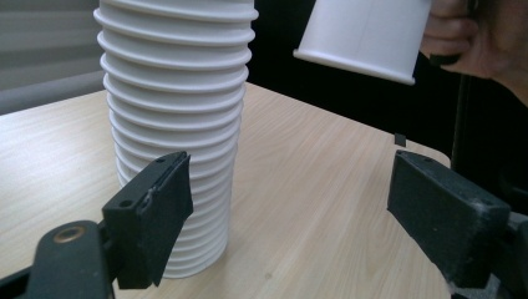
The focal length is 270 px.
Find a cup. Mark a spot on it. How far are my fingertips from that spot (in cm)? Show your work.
Where the fingertips would meet: pixel (287, 167), depth ≈ 11.4 cm
Cup: pixel (361, 37), depth ≈ 16.1 cm
Forward = object depth − fingertip depth = 16.1 − 11.4 = 4.7 cm
Right of the fingertips ≈ 4.9 cm
Down from the fingertips ≈ -7.4 cm
Distance = √(forward² + right² + down²) = √(4.7² + 4.9² + (-7.4)²) = 10.0 cm
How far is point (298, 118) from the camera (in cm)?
51.7
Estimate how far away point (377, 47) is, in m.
0.161
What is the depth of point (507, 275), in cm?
6.1
